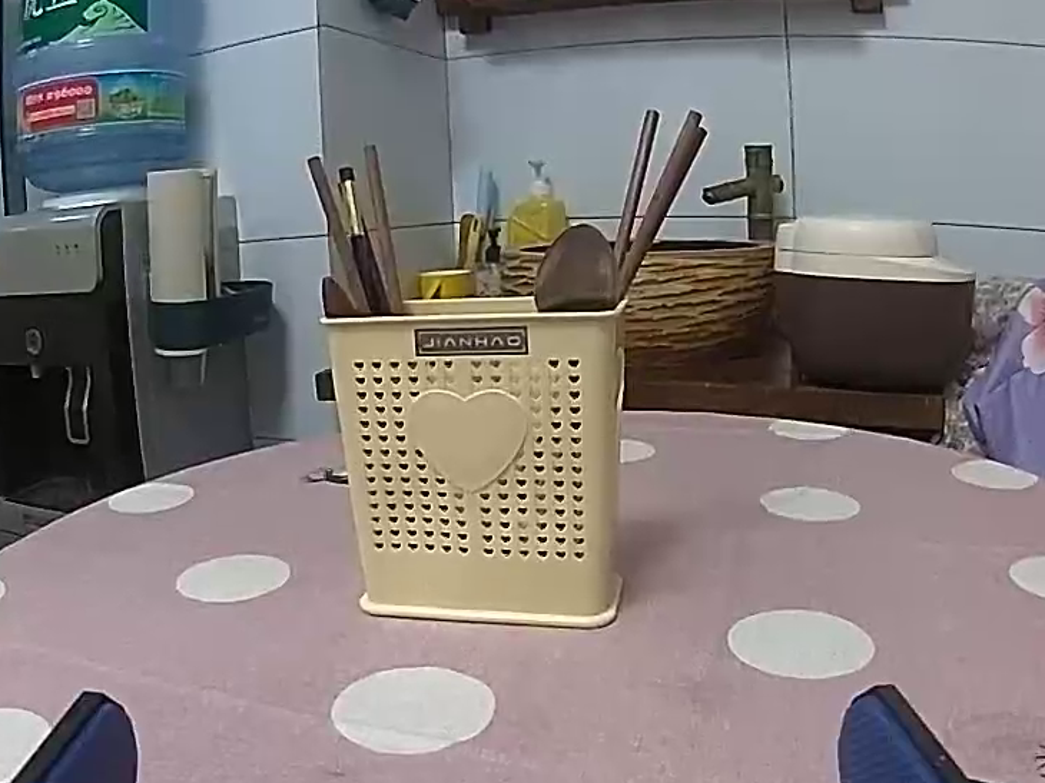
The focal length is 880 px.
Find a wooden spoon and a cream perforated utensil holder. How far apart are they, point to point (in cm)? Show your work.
Wooden spoon: at (576, 274), depth ≈ 38.3 cm
Cream perforated utensil holder: at (481, 410), depth ≈ 40.7 cm
Offset in the image plane ≈ 7.2 cm
Depth offset = 40.7 − 38.3 = 2.4 cm
Total distance = √(offset in the image plane² + depth offset²) = √(7.2² + 2.4²) = 7.6 cm
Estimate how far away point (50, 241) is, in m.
1.006
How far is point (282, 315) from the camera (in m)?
1.249
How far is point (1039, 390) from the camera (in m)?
0.798
